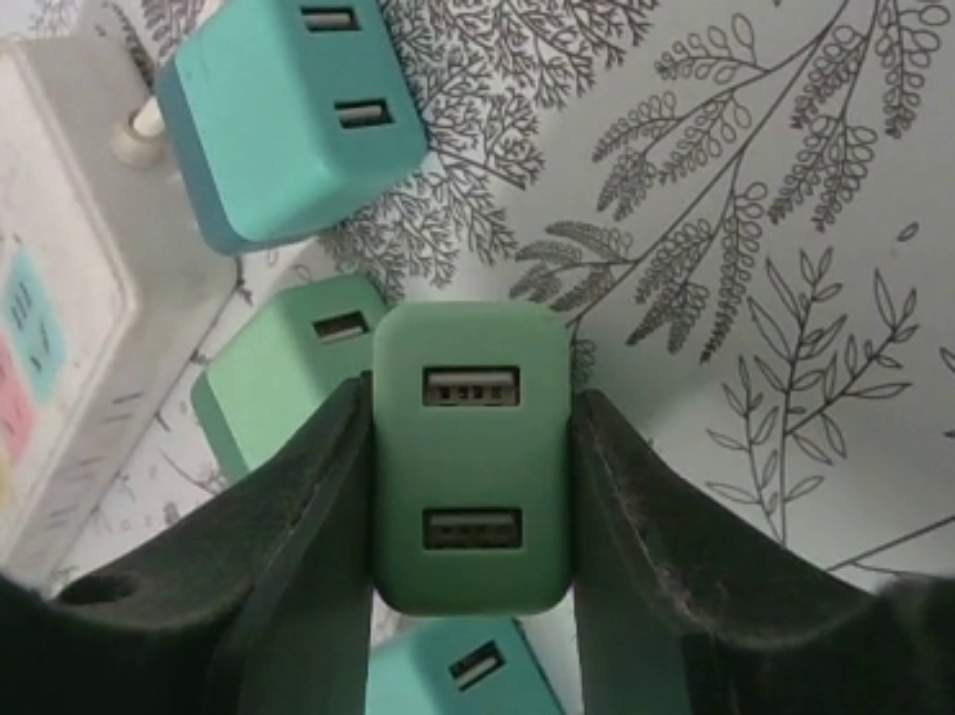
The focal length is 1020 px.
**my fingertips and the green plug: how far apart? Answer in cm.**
2.3

